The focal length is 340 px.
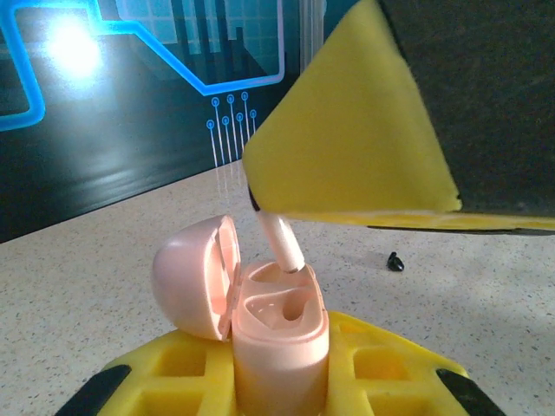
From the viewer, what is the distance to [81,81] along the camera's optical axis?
0.47 m

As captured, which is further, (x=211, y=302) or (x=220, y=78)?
(x=220, y=78)

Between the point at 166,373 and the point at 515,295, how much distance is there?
1.176ft

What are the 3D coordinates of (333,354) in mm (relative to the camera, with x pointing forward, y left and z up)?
(65, -11, -29)

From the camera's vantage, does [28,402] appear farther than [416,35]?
Yes

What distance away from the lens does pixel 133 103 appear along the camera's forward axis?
0.53 m

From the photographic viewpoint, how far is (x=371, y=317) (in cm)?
30.3

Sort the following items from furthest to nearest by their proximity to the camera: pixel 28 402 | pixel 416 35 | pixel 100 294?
pixel 100 294 > pixel 28 402 > pixel 416 35

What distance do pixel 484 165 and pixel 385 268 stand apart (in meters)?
0.34

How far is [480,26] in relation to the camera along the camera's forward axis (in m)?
0.05

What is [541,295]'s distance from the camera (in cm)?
31.6

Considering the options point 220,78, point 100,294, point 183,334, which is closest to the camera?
point 183,334

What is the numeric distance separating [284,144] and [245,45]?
0.67 metres

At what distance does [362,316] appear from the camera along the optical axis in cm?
30.4

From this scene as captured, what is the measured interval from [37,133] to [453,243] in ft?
1.82

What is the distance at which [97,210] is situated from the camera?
528 mm

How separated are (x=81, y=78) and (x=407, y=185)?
0.54 meters

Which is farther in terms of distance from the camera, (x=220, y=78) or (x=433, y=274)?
(x=220, y=78)

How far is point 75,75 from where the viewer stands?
18.19 inches

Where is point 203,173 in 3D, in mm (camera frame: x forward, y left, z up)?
(647, 142, 65)

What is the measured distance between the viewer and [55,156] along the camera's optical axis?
1.544ft

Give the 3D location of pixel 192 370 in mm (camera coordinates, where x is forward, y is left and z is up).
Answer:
(69, 18, -34)
